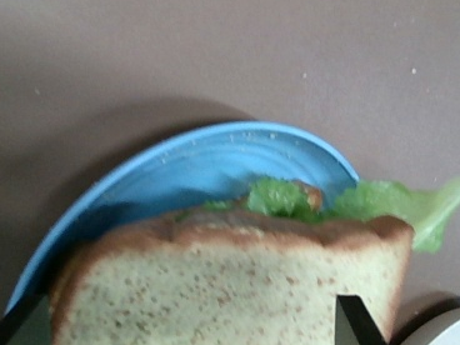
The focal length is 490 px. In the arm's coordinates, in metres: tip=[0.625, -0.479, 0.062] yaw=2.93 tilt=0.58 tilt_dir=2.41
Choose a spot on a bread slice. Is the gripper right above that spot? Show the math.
Bread slice: at (201, 313)
Spot straight below the gripper: (163, 264)
Gap right in the image ≈ 0.012 m
Gap up in the image ≈ -0.021 m
Image right, in the arm's axes = (cos(yaw), sin(yaw)) = (cos(2.93), sin(2.93)) = (-0.978, 0.210)
Image up, in the arm's axes = (-sin(yaw), cos(yaw)) = (-0.210, -0.978)
Move = gap right × image right + gap up × image up = 0.012 × (-0.978, 0.210) + (-0.021) × (-0.210, -0.978) = (-0.007, 0.023) m
New position = tip + move = (0.625, -0.479) + (-0.007, 0.023) = (0.618, -0.456) m
Distance to move = √((-0.007)² + 0.023²) = 0.024 m
Lined up (within 0.02 m)? 0.024 ≥ 0.02, so no
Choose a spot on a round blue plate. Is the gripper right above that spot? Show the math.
Round blue plate: at (210, 163)
Spot straight below the gripper: (163, 264)
Gap right in the image ≈ 0.040 m
Gap up in the image ≈ 0.020 m
Image right, in the arm's axes = (cos(yaw), sin(yaw)) = (cos(2.93), sin(2.93)) = (-0.978, 0.210)
Image up, in the arm's axes = (-sin(yaw), cos(yaw)) = (-0.210, -0.978)
Move = gap right × image right + gap up × image up = 0.040 × (-0.978, 0.210) + 0.020 × (-0.210, -0.978) = (-0.043, -0.011) m
New position = tip + move = (0.625, -0.479) + (-0.043, -0.011) = (0.582, -0.490) m
Distance to move = √((-0.043)² + (-0.011)²) = 0.044 m
Lined up (within 0.02 m)? 0.044 ≥ 0.02, so no
